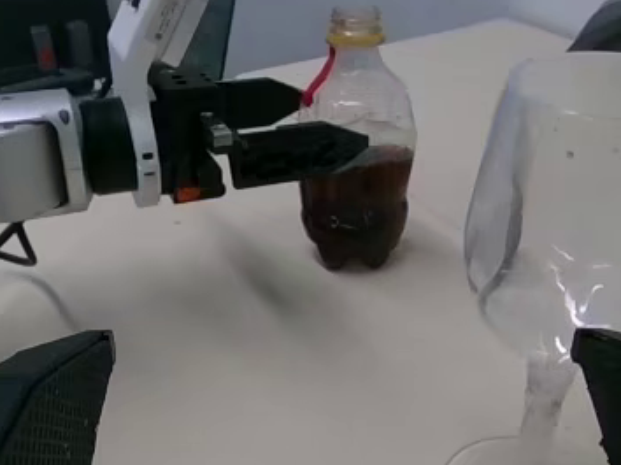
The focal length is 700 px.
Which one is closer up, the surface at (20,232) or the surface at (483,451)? the surface at (483,451)
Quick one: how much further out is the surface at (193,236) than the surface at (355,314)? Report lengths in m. 0.078 m
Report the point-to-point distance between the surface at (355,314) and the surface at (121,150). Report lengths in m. 0.160 m
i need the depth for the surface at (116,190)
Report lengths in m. 0.345 m
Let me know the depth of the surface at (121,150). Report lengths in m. 0.329 m
